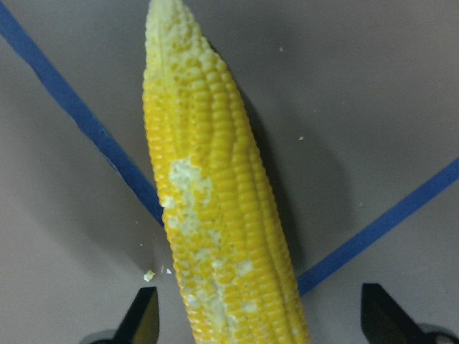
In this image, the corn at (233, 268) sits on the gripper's left.
